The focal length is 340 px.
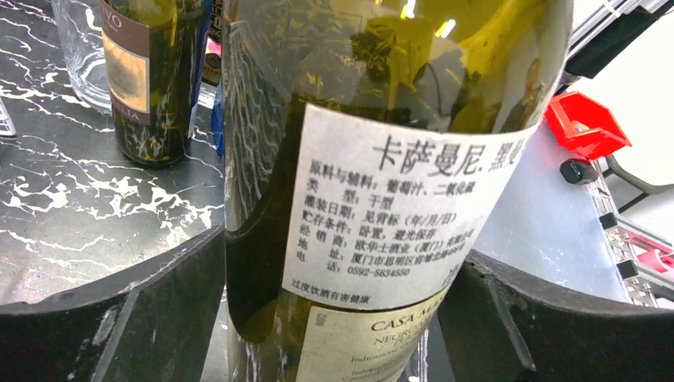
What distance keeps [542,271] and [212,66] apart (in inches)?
22.10

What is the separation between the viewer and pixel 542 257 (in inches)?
21.91

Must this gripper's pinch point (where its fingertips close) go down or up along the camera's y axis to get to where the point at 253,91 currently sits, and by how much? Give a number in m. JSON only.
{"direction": "up", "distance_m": 0.036}

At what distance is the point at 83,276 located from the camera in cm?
28.6

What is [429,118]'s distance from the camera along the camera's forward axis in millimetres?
55

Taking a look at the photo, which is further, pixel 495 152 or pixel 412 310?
pixel 412 310

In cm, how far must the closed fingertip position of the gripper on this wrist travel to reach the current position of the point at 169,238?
23.9

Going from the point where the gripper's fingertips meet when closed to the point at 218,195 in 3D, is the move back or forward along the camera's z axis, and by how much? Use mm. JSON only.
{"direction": "forward", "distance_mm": 227}

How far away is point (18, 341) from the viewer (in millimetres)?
50

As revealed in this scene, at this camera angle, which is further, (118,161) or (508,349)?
(118,161)

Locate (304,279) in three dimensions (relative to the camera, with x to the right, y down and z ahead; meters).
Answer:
(-0.006, 0.018, 0.074)

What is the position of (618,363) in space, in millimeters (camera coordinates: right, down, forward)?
(45, 26, 53)

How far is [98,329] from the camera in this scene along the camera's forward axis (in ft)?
0.217

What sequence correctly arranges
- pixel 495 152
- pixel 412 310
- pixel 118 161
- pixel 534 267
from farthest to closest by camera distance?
pixel 534 267 > pixel 118 161 > pixel 412 310 > pixel 495 152

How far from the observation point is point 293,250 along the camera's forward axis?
0.071 metres

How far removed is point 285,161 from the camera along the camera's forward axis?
63mm

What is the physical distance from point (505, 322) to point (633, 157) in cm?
167.9

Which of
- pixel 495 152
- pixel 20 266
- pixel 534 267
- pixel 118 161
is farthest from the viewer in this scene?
pixel 534 267

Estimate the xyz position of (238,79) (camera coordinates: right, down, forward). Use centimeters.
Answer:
(-1.7, -2.1, 6.4)

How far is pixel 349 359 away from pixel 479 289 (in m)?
0.040

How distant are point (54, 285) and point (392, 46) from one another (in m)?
0.336

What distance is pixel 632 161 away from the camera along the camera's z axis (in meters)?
1.320

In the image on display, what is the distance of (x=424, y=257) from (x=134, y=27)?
252mm

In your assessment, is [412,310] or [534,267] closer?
[412,310]

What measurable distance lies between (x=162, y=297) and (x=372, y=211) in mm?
64

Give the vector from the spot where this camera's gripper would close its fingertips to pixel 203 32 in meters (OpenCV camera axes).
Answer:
(-0.097, -0.144, 0.117)

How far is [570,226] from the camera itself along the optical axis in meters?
0.644
